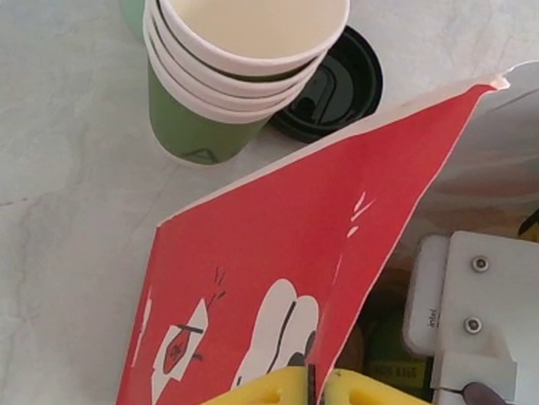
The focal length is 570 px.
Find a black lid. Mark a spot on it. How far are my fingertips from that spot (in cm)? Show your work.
Where the fingertips would meet: at (317, 401), depth ≈ 9.3 cm
Black lid: at (341, 94), depth ≈ 41.0 cm
Ahead = object depth − fingertip depth = 41.0 − 9.3 = 31.7 cm
Right of the fingertips ≈ 2.0 cm
Down from the fingertips ≈ -10.4 cm
Total distance = √(ahead² + right² + down²) = √(31.7² + 2.0² + (-10.4)²) = 33.4 cm
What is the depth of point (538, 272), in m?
0.18
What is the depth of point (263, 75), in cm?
24.6
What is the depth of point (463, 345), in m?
0.18
